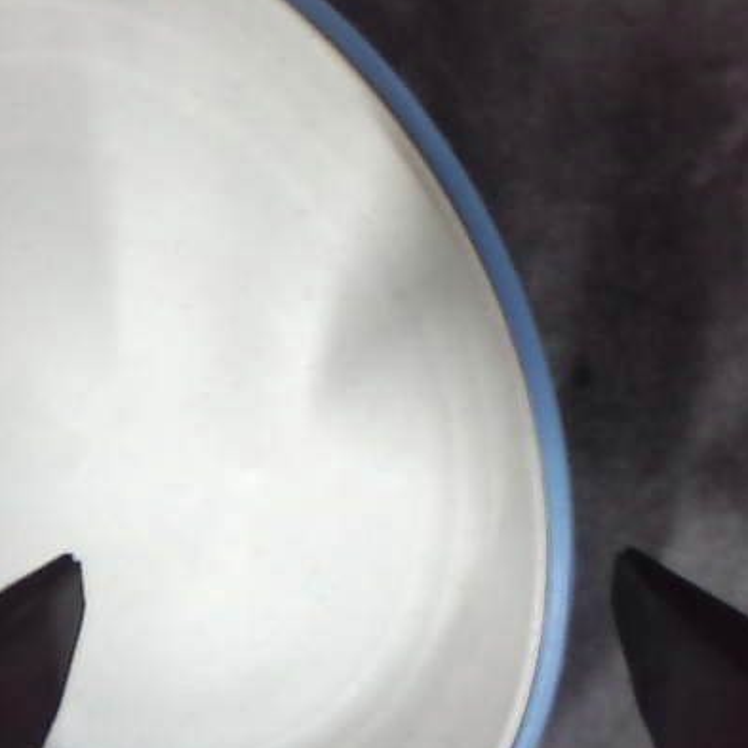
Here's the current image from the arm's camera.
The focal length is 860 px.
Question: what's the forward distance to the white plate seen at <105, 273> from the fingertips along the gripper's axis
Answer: 2.3 in.

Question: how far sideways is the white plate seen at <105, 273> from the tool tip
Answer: Left by 1.9 in.

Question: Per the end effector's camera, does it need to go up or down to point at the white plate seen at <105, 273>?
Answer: Up.

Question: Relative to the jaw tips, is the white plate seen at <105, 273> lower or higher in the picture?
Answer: Higher.

